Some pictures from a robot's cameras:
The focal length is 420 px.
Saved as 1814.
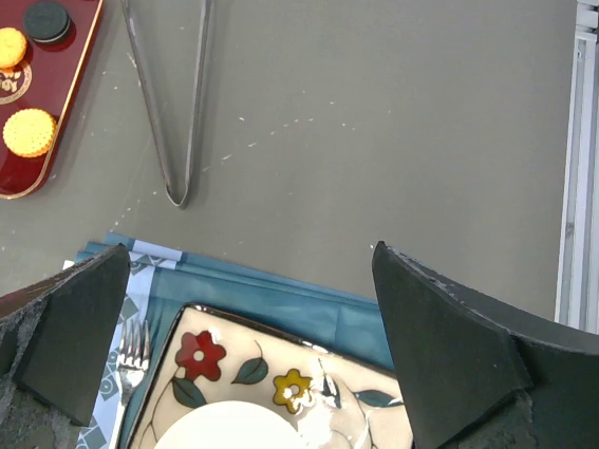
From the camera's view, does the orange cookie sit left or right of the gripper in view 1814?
Left
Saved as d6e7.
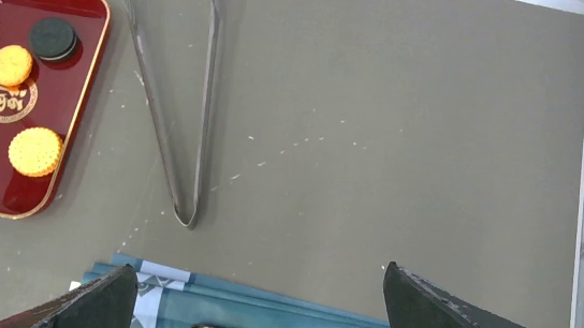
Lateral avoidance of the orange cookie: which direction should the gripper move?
Right
